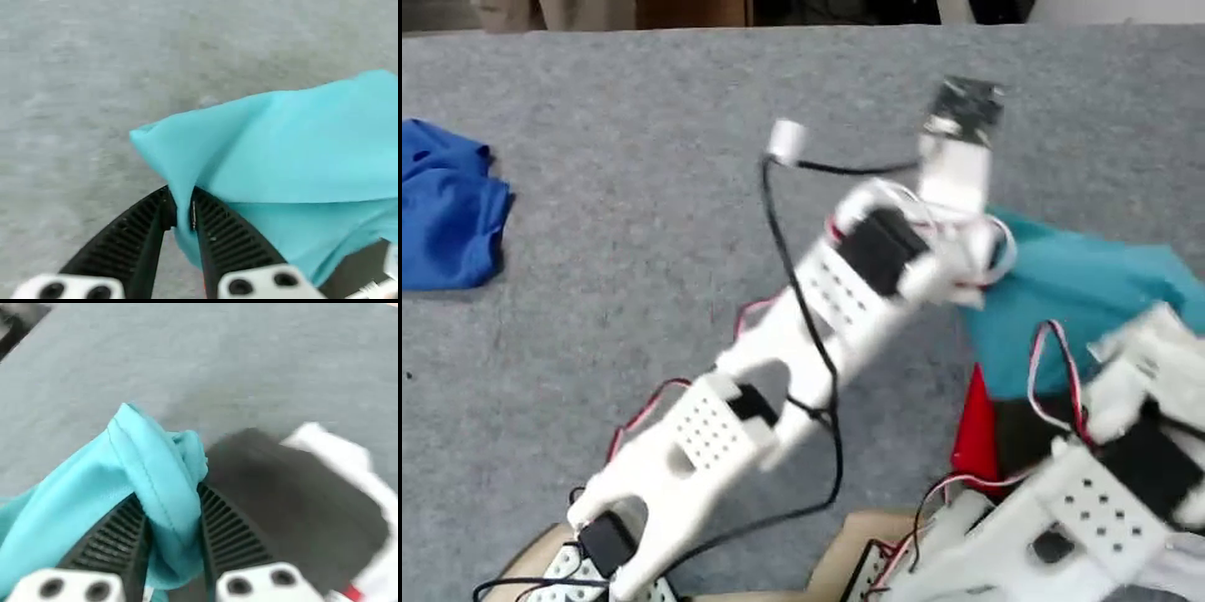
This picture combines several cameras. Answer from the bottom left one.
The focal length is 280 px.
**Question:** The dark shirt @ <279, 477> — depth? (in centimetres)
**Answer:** Maybe 25.1cm.

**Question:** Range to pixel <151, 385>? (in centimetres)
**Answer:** Roughly 34.8cm from the viewpoint.

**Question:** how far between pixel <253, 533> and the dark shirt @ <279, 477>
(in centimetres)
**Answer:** It's about 16.5cm.

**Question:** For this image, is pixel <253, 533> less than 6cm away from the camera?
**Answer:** No.

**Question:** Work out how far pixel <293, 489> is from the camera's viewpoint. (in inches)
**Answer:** Roughly 9.6in from the viewpoint.

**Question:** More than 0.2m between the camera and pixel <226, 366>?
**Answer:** Yes.

